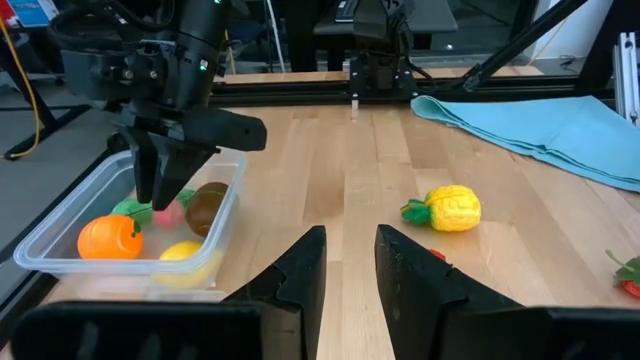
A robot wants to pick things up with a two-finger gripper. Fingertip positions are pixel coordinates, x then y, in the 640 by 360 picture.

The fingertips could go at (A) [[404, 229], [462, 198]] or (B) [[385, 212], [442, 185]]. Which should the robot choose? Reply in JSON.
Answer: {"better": "A", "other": "slips"}

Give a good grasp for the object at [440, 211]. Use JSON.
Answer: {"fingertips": [[423, 193], [450, 246]]}

